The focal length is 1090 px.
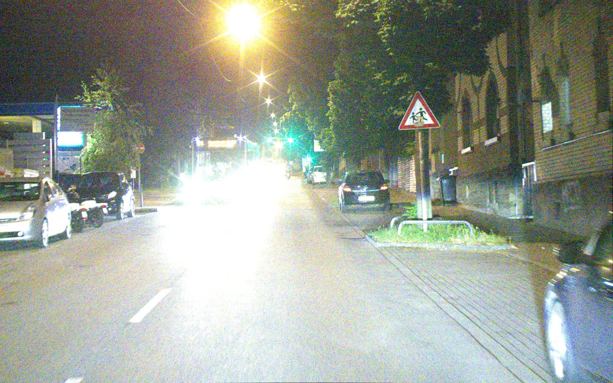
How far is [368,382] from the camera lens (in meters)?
7.99

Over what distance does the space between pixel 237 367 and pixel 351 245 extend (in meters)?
13.2

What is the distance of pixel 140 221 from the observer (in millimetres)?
32879

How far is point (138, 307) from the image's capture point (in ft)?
41.1

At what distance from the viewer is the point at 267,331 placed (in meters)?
10.4

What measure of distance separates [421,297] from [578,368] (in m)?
5.49

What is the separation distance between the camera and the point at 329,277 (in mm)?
15622

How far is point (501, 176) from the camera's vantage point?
102 ft

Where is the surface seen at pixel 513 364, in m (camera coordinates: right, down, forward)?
(1.63, 1.37, 8.53)

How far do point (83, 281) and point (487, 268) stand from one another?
5961mm

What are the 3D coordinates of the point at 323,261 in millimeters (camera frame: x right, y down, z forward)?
(320, 1218, 18252)

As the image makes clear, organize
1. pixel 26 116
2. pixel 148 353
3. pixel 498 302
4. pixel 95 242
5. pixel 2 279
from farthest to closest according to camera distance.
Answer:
pixel 26 116, pixel 95 242, pixel 2 279, pixel 498 302, pixel 148 353

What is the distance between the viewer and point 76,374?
8.42m

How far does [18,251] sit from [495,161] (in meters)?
15.5

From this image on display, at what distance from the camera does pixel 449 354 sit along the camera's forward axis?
9162mm

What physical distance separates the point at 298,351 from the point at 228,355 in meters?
0.61

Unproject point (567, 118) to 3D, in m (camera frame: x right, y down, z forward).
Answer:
(5.63, -1.46, 23.44)

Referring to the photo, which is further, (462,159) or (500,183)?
(462,159)

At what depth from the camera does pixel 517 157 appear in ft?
95.5

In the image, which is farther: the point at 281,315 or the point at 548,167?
the point at 548,167

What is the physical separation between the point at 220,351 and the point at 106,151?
135 feet

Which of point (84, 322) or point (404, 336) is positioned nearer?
point (404, 336)

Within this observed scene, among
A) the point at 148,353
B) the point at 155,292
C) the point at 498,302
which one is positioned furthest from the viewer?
the point at 155,292
